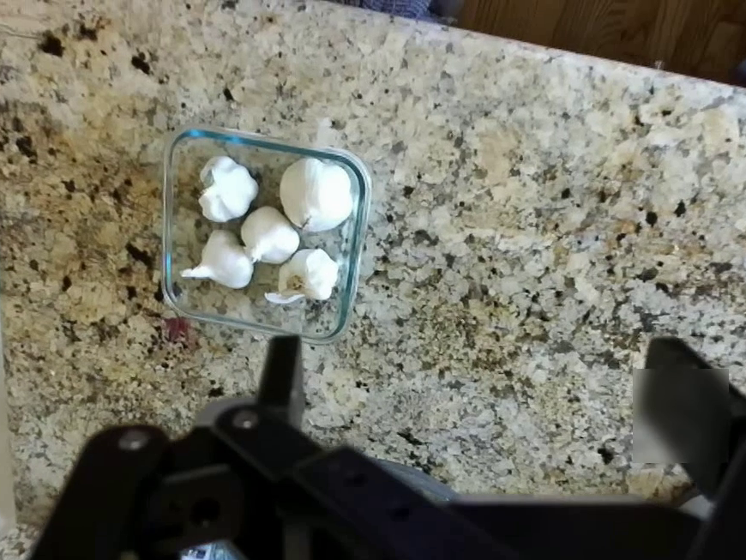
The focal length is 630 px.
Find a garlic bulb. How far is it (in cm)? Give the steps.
Position in the image: (230, 191)
Opposite edges: (207, 218), (240, 165)
Apparent span = sqrt((240 - 207)^2 + (218 - 165)^2) = 62 px
Physical span ≈ 5.1 cm
Distance from the camera = focal length * physical span / apparent span = 630 * 5.1 / 62 = 51.8 cm
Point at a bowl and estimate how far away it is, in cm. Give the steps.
Position in the image: (314, 320)
Opposite edges: (164, 218), (360, 251)
Apparent span = sqrt((360 - 164)^2 + (251 - 218)^2) = 199 px
Physical span ≈ 18.2 cm
Distance from the camera = focal length * physical span / apparent span = 630 * 18.2 / 199 = 57.6 cm
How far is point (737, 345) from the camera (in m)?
0.537
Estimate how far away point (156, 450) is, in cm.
10.4
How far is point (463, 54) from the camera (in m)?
0.479
